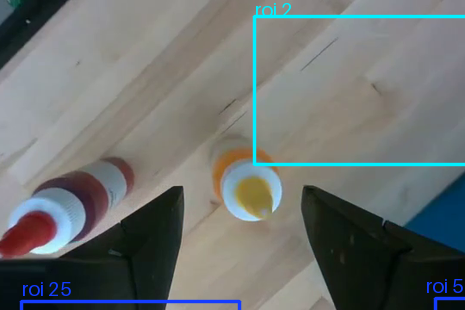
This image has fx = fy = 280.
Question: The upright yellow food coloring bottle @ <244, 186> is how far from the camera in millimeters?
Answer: 120 millimetres

